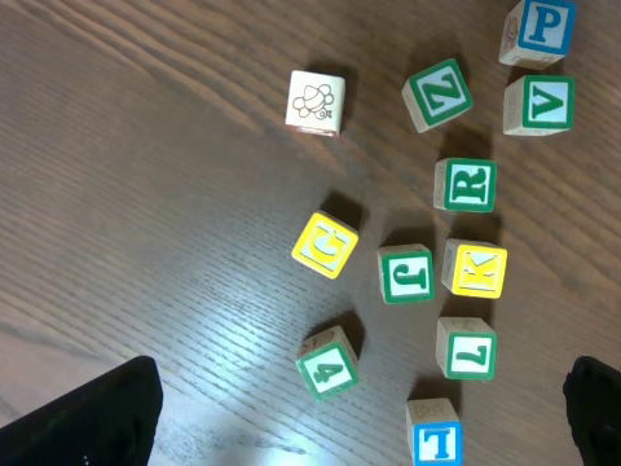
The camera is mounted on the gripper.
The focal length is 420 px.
The yellow cube at pixel x=326, y=244 — depth? [centimeters]
24.5 centimetres
how wide the pale picture cube at pixel x=315, y=89 is? [centimeters]
3.1 centimetres
How wide is the yellow cube at pixel x=326, y=244 from the gripper's point of view? [centimeters]
2.9 centimetres
